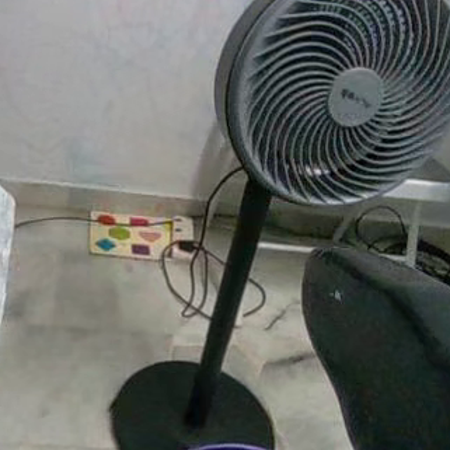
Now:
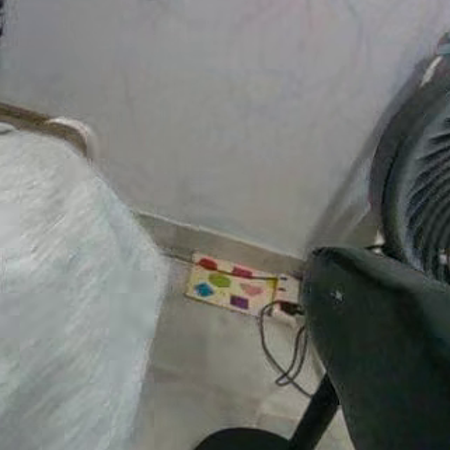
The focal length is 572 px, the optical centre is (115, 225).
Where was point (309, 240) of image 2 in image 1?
[195, 179]
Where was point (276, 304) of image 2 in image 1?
[175, 245]
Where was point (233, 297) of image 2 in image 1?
[134, 246]
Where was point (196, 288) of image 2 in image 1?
[99, 244]
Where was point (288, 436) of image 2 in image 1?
[199, 360]
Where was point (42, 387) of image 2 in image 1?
out of view
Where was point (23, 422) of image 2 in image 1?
out of view
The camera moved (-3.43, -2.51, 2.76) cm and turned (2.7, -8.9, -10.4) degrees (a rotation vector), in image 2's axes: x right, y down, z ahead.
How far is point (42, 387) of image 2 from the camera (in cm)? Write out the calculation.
Match in image 1: out of view, so can't triangulate
Estimated depth: about 20.7 cm
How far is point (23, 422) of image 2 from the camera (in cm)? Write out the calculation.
Match in image 1: out of view, so can't triangulate
Estimated depth: about 19.7 cm
